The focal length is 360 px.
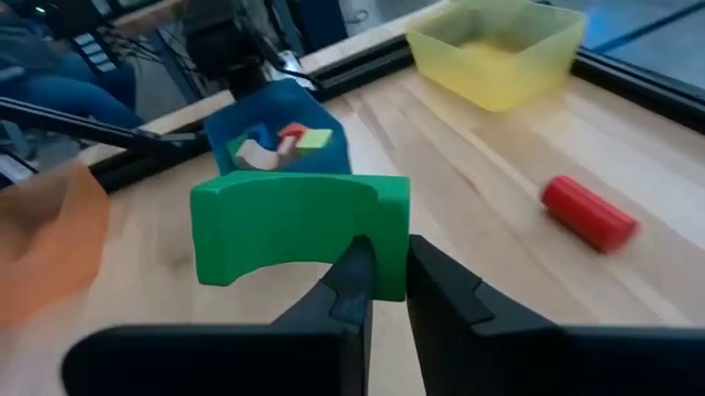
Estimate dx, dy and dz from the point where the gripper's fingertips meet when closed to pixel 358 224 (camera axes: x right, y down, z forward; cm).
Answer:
(-0.8, -1.0, 0.1)

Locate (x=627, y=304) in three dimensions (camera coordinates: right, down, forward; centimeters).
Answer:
(18.2, 7.2, 23.5)

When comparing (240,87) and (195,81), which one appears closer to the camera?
(240,87)

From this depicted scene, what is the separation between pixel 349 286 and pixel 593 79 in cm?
44.7

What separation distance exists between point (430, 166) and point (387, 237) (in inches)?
11.43

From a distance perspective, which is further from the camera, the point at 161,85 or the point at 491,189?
the point at 161,85

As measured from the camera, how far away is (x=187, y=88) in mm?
1695

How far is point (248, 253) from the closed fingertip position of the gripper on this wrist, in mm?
46

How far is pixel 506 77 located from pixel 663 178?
16.8 cm

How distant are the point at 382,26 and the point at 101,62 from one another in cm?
153.0

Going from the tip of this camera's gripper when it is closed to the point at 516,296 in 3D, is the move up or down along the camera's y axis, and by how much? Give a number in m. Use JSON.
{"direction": "down", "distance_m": 0.054}

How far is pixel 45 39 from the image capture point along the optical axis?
5.515 ft

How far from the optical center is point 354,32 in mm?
2964

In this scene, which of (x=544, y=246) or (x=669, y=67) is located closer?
(x=544, y=246)

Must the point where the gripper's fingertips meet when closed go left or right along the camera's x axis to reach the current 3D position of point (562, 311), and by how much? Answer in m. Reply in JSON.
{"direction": "right", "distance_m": 0.133}

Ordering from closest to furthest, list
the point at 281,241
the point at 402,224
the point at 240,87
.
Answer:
the point at 402,224 < the point at 281,241 < the point at 240,87

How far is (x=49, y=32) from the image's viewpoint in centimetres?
149.0

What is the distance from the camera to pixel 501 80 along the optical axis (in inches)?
14.91

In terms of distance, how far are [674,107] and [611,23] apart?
225.4 centimetres

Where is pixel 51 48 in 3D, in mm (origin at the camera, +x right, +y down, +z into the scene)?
(-1435, -702, 1699)

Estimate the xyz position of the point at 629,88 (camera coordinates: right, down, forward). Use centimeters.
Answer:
(28.2, -10.9, 36.1)

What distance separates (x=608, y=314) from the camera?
23.4 cm

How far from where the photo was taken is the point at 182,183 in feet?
1.598

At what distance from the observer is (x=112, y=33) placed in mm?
1555

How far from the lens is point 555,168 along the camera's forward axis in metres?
0.329

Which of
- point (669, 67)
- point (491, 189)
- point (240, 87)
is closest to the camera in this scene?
point (491, 189)

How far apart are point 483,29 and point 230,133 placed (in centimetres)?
38.9
